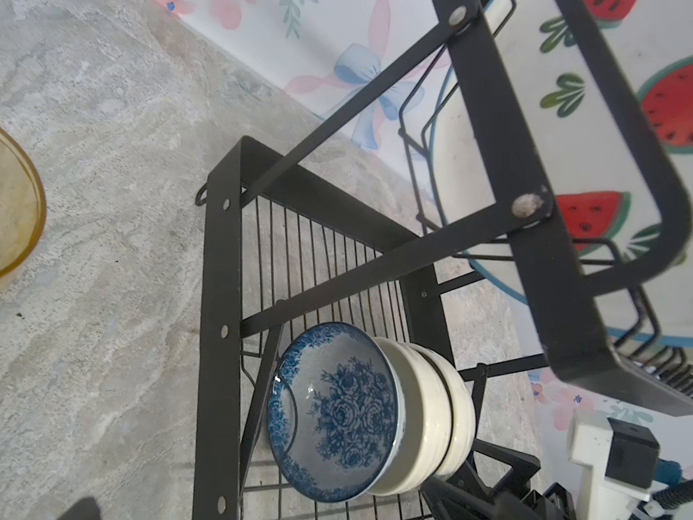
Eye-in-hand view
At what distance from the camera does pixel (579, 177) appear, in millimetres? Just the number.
197
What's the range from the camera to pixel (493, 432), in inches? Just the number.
23.7
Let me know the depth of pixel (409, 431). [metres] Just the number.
0.291
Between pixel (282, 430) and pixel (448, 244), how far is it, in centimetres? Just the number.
21.3
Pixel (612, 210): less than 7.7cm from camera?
No.
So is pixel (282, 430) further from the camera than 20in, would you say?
No.
